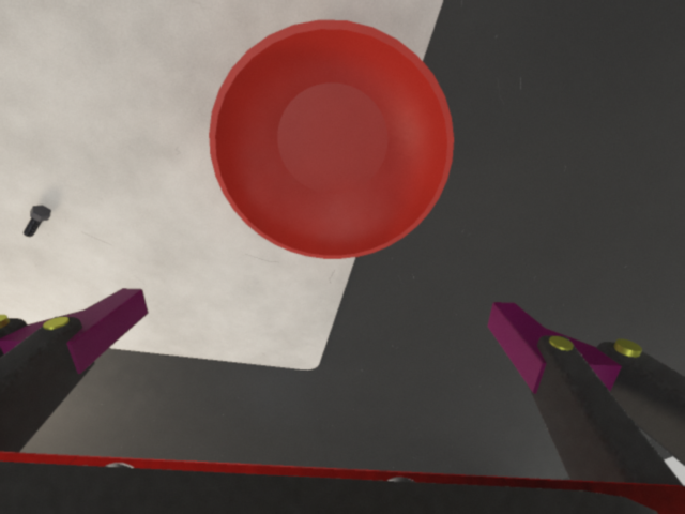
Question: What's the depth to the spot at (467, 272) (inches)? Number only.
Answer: 10.5

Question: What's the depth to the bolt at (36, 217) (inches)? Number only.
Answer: 8.3

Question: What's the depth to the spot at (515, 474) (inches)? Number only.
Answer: 24.3

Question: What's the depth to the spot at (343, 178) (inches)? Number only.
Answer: 8.0

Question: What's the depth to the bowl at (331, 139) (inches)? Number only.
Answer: 7.3

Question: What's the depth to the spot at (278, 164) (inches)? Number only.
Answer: 7.6

